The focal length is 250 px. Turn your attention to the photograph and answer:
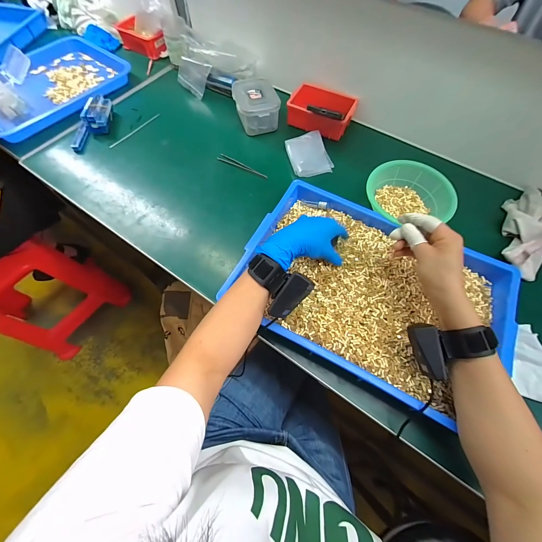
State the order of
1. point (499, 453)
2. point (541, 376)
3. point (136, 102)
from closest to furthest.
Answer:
point (499, 453) → point (541, 376) → point (136, 102)

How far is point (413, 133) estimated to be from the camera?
954mm

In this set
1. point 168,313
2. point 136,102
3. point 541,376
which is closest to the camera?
point 541,376

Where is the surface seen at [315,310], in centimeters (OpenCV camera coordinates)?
(7.0, 6.1, 39.7)

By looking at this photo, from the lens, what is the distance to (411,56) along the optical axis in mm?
857

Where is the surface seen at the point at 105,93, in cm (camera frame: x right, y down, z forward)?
(-42.9, -46.0, 65.5)

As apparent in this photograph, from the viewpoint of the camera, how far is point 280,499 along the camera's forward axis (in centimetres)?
24.2

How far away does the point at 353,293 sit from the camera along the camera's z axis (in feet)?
1.354

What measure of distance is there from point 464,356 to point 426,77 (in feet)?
3.153

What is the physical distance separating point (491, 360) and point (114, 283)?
141.1 centimetres

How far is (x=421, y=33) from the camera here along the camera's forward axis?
0.808m

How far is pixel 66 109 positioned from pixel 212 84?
36.9 cm

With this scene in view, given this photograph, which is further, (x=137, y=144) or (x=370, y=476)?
(x=370, y=476)

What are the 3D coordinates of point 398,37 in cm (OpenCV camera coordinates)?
(43.3, -79.1, 85.5)

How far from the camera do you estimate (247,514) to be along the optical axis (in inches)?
8.15

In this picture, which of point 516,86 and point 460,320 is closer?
point 460,320

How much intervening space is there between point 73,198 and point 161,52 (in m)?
0.555

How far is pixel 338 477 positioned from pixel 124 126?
2.930ft

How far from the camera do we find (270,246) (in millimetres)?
347

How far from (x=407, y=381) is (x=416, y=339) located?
0.077 metres

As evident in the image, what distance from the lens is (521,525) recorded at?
25.3cm

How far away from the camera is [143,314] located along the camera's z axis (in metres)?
1.244

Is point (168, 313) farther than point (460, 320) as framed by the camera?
Yes
